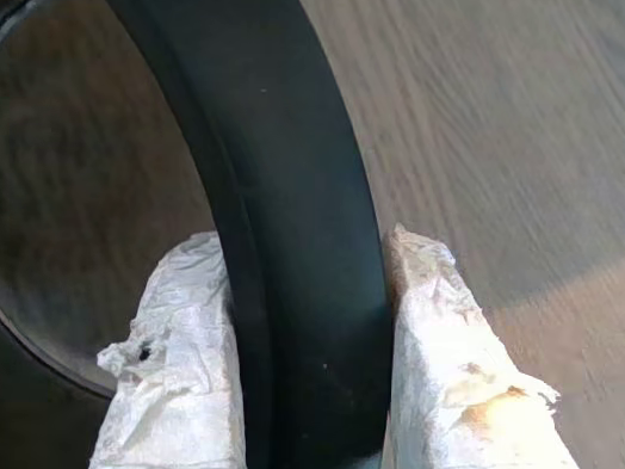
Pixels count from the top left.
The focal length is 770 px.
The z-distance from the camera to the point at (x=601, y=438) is 52.1 centimetres.
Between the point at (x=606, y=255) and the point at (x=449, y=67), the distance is 15.7 centimetres.
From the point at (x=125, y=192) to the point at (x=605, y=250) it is 29.5 centimetres.
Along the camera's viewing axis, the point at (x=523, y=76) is 46.2 centimetres out.
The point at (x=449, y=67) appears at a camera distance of 45.1 centimetres.
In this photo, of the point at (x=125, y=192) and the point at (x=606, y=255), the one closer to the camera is the point at (x=125, y=192).
